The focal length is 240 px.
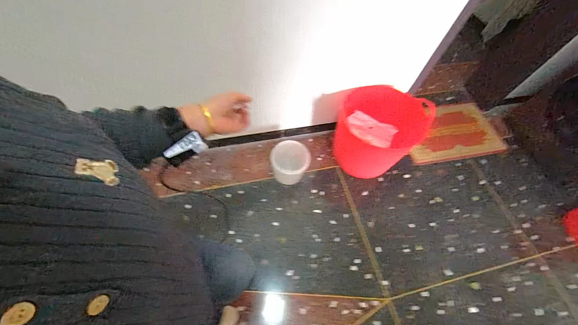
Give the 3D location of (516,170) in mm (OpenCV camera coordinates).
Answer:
(1440, 53, 1537)

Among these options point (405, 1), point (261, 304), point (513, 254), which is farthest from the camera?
point (513, 254)

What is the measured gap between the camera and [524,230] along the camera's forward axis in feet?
4.510

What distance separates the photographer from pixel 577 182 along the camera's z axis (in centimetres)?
143.3

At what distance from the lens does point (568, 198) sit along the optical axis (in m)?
1.413

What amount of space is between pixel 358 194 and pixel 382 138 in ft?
1.201

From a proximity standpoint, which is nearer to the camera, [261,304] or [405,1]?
[405,1]

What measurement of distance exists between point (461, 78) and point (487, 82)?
0.570ft

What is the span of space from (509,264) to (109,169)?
1.781 m

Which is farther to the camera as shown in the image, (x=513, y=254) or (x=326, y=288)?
(x=513, y=254)

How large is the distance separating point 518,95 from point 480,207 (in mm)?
880

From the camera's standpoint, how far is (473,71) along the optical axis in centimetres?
184.3

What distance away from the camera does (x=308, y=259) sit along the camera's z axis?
1.242 metres

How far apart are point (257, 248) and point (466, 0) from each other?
145.4cm

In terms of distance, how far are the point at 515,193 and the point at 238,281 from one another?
5.560 feet

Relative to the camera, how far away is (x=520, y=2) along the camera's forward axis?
169.7 centimetres

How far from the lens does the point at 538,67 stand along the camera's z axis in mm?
1561

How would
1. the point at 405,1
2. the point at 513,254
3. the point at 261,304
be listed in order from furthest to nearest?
the point at 513,254 > the point at 261,304 > the point at 405,1

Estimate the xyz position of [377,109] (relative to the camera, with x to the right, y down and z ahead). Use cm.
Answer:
(50.2, -30.2, 137.2)

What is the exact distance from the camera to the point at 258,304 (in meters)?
1.132

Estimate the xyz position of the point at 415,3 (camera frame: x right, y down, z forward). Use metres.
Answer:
(0.481, -0.605, 0.920)

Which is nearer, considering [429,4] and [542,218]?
[429,4]

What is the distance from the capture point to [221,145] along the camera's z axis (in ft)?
4.972
